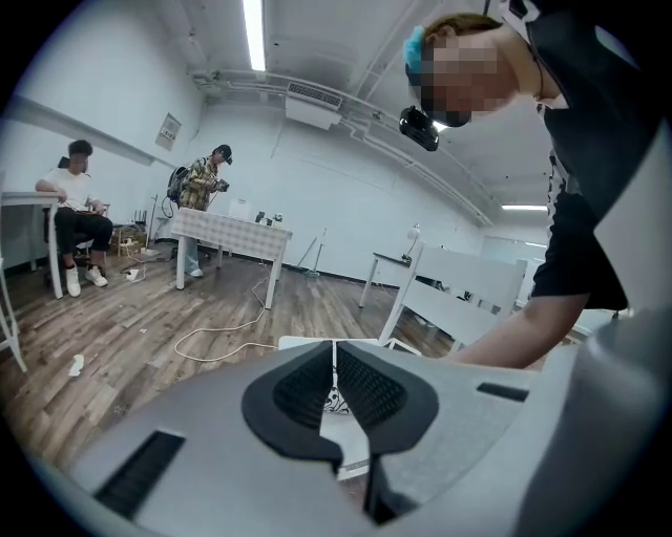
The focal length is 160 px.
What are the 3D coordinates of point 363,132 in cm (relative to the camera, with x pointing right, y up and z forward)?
(58.3, 251.0, 245.6)

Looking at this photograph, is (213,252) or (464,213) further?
(464,213)

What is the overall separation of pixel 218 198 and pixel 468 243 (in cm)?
684.5

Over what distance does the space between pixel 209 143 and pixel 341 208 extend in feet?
10.088

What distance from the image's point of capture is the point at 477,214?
3.720 m

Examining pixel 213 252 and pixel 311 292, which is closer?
pixel 311 292

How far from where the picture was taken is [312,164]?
9.243 feet

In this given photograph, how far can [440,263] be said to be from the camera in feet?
1.490

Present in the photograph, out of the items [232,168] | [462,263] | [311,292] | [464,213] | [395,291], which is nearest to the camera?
[462,263]

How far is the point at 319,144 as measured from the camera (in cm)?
275.1

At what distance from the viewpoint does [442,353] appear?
1.339 m

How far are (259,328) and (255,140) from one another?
3372 millimetres

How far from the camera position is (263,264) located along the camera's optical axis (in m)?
2.920

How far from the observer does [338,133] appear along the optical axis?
9.095 feet

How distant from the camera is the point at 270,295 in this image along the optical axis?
55.80 inches

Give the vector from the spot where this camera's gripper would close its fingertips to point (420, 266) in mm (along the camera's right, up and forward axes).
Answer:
(305, 47, 416)

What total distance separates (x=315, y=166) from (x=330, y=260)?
1.953 m

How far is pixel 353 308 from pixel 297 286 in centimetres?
86.9

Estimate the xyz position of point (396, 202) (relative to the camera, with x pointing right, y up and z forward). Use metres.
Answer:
(1.459, 1.437, 3.377)

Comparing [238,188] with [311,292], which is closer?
[311,292]

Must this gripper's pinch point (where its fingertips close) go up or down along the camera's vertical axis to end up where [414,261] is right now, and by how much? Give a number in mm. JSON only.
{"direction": "up", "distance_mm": 66}

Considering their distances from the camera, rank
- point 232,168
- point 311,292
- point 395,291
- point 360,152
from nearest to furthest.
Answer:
1. point 311,292
2. point 232,168
3. point 360,152
4. point 395,291

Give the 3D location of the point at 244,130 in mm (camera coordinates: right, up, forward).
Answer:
(-1760, 2676, 2329)

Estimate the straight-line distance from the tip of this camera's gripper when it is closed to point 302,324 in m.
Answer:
1.366

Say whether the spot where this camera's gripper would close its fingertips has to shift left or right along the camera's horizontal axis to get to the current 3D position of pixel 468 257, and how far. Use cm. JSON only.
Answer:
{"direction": "right", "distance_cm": 37.8}

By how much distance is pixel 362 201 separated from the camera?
3.206 m

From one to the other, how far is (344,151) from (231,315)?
11.362 feet
